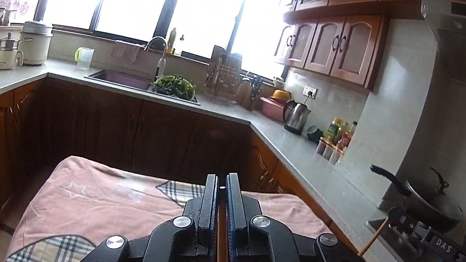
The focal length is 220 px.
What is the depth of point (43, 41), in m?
1.069
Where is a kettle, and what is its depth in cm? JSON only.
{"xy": [295, 113], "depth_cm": 155.7}
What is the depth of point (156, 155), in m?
1.430
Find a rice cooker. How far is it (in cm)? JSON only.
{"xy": [38, 52], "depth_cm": 105.8}
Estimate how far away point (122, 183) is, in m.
0.534
